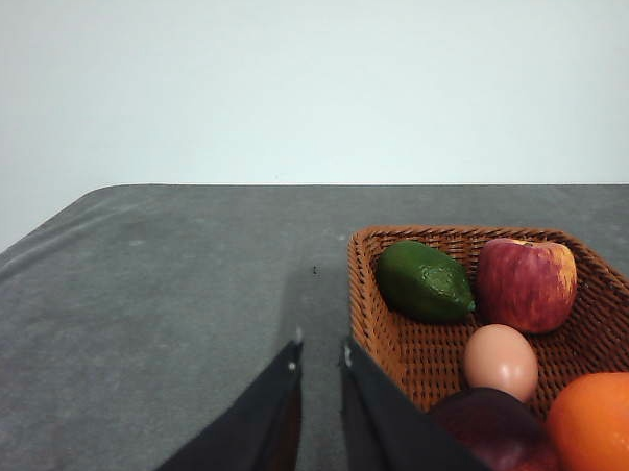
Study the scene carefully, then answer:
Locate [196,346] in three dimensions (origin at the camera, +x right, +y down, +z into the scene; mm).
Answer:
(-93, 88, 378)

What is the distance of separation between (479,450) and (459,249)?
0.245 meters

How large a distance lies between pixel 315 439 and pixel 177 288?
230 mm

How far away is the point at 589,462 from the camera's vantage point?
20.8cm

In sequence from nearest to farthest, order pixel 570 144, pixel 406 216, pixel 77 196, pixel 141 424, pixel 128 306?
pixel 141 424
pixel 128 306
pixel 406 216
pixel 570 144
pixel 77 196

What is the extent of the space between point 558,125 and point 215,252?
533 millimetres

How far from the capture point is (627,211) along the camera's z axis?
63.6 centimetres

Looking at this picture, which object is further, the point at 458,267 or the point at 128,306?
the point at 128,306

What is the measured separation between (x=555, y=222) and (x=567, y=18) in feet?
0.924

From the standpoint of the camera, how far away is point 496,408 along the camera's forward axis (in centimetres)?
21.6

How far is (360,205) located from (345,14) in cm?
26.0

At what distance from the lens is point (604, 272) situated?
347 millimetres

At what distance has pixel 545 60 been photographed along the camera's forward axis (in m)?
0.662

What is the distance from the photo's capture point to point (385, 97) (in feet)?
2.266

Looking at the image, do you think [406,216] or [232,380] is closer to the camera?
[232,380]

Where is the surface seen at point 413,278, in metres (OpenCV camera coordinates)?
(0.076, 0.033, 0.363)

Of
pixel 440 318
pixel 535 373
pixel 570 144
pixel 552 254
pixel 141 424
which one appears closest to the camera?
pixel 535 373

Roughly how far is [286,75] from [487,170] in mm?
338

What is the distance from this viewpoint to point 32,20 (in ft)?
2.179

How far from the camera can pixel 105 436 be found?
0.298 m

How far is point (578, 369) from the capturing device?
0.327m

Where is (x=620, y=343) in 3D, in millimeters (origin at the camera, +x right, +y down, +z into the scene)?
(202, 71, 310)

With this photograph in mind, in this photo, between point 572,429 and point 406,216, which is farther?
point 406,216
